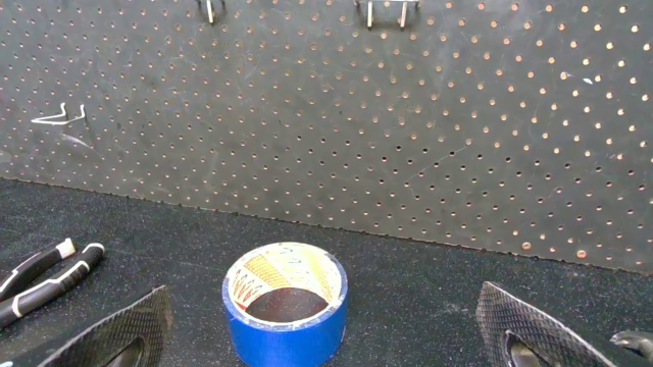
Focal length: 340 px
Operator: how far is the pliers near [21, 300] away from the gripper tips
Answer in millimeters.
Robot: 307 mm
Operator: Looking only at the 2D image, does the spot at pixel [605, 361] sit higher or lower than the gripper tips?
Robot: Lower
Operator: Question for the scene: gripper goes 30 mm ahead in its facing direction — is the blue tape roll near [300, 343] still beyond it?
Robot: Yes
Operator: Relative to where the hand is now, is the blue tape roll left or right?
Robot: Left
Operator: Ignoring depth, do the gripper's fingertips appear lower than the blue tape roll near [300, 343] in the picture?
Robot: No
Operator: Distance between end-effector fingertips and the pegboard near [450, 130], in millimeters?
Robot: 258 mm
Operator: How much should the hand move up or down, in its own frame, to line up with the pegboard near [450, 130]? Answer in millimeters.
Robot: 29 mm down
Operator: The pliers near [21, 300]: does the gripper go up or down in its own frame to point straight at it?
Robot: Down
